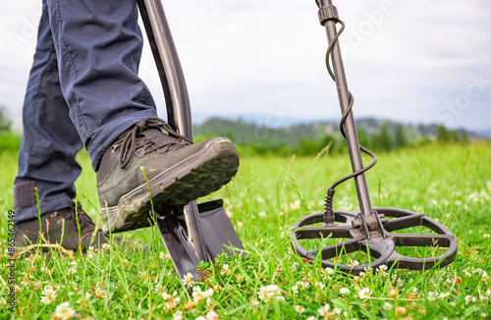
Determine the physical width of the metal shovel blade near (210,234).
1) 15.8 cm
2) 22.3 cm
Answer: 1
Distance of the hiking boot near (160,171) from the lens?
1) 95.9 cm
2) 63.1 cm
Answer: 1
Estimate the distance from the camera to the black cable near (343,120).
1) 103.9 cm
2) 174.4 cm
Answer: 1
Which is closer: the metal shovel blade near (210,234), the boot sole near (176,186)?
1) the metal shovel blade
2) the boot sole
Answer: 2
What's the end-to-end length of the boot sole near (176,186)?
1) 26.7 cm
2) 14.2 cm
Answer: 1
